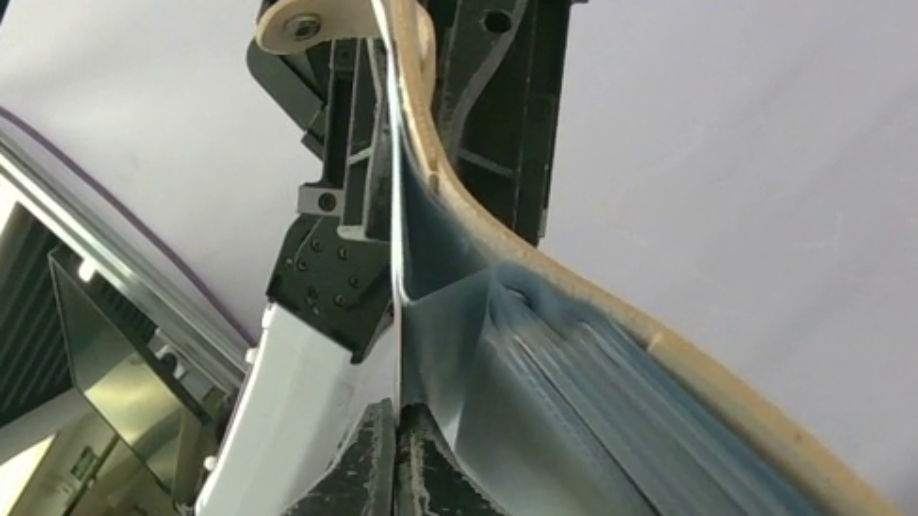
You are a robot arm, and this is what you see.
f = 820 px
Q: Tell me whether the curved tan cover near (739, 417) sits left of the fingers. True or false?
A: False.
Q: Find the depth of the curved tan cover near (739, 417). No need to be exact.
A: 11 cm.
